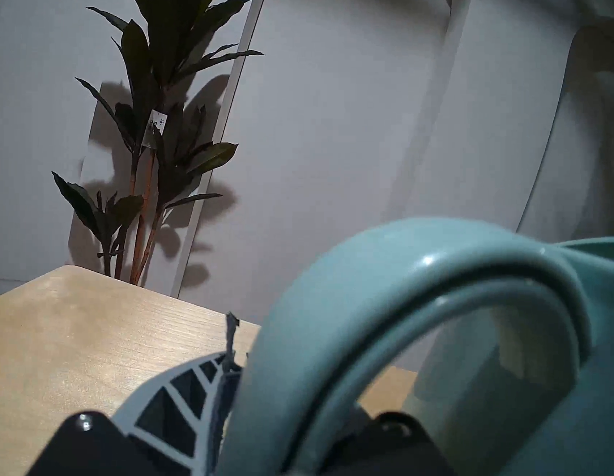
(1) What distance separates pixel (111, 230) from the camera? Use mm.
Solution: Approx. 1121 mm
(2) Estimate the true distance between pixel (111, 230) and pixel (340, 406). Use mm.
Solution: Approx. 1253 mm
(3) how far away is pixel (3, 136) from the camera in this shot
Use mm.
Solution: Approx. 1382 mm
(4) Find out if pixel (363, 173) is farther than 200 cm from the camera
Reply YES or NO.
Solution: NO
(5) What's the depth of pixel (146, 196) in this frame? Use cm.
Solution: Approx. 120.4 cm
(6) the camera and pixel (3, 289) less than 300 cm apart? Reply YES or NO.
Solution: YES
